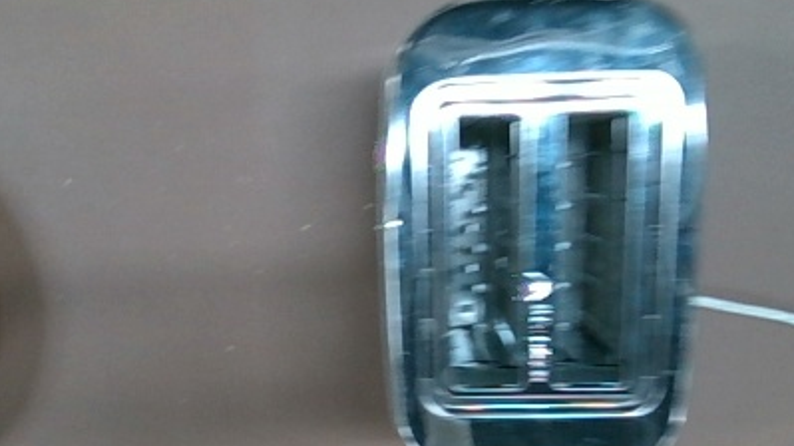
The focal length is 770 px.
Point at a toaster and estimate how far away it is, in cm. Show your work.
Pixel: (542, 311)
Opposite edges: (381, 240), (695, 247)
Apparent size = sqrt((695 - 381)^2 + (247 - 240)^2) = 314 px
True size: about 15.4 cm
Distance from the camera = focal length * true size / apparent size = 770 * 15.4 / 314 = 37.8 cm
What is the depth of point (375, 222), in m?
0.559
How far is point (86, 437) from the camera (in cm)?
60.8
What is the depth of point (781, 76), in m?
0.521
